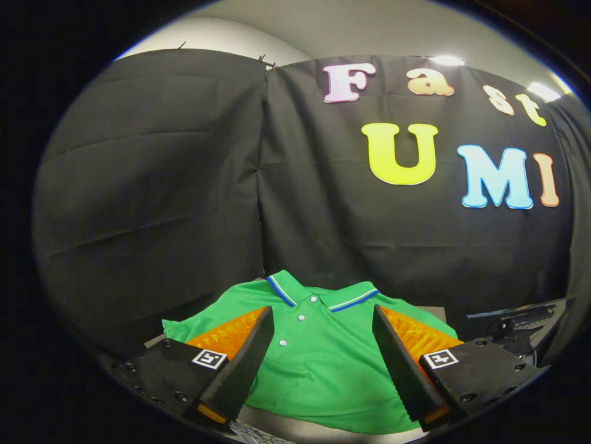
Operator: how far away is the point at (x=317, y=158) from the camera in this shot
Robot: 766 mm
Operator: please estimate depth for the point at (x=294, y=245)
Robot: 834 mm
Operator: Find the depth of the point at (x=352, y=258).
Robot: 804 mm
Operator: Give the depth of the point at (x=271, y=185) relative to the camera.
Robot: 806 mm
